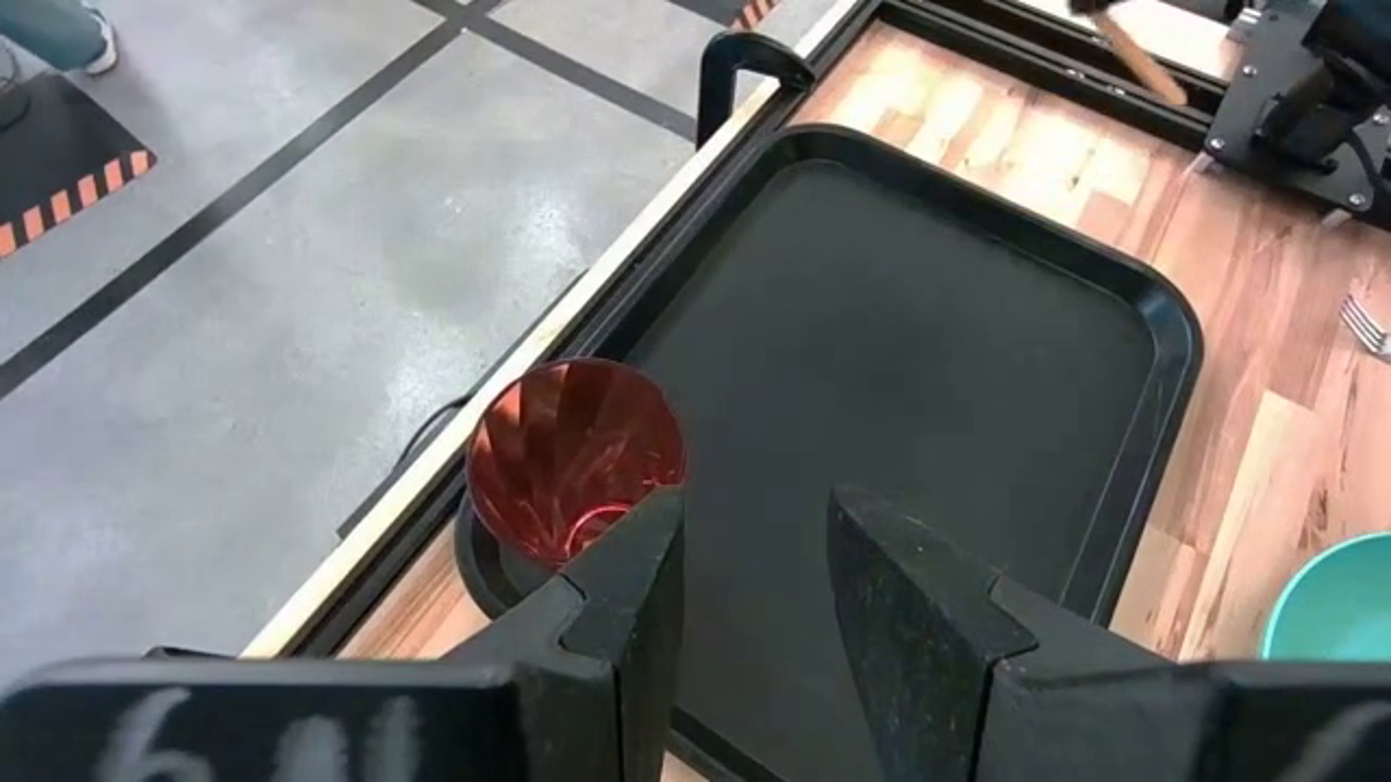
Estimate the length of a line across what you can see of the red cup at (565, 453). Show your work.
Physical size: about 8.9 cm
Edges: (478, 516), (657, 389)
Size in the image = sqrt((657 - 478)^2 + (516 - 389)^2) = 219 px
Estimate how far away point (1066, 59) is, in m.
0.631
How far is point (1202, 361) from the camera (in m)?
0.478
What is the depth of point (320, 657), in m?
0.382
